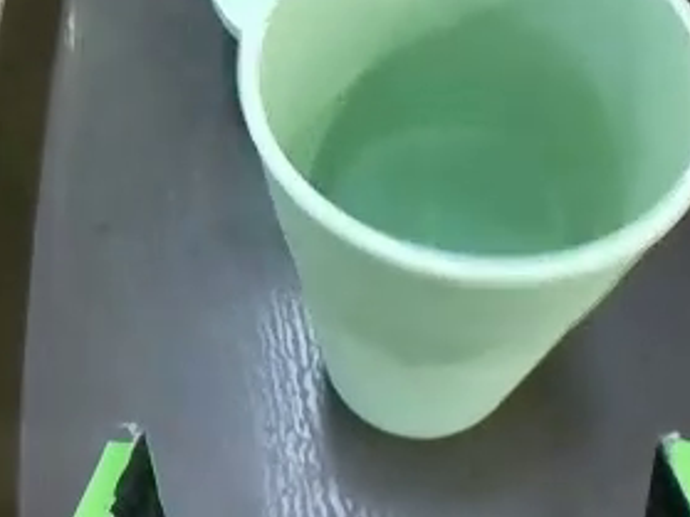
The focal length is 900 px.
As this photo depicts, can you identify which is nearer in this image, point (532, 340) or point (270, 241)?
point (532, 340)

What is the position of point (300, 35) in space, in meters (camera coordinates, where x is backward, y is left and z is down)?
(-0.176, 0.009, -0.044)

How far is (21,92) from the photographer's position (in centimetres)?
33.0

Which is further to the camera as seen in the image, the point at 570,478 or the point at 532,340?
the point at 570,478

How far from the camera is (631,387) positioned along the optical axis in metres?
0.289

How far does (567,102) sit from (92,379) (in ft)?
0.599

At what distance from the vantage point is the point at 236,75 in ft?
1.136

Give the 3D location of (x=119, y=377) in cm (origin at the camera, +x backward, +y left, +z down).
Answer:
(-29.6, 7.6, 4.1)

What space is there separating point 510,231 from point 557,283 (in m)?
0.117

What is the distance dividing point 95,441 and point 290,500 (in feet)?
0.223

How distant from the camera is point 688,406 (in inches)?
11.25

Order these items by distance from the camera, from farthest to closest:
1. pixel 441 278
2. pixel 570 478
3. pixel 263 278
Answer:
1. pixel 263 278
2. pixel 570 478
3. pixel 441 278

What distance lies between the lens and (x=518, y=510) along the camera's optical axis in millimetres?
275

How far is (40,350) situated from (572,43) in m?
0.207

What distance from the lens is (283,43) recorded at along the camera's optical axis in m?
0.170

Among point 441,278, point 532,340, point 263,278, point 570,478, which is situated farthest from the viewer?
point 263,278

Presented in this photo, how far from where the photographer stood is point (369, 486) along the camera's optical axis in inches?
11.01

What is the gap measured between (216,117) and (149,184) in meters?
0.037

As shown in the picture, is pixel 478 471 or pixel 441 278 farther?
pixel 478 471

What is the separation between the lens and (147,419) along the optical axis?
0.290 m

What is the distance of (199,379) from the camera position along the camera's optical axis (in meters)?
0.295

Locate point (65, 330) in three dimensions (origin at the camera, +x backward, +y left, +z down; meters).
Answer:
(-0.303, 0.098, 0.026)
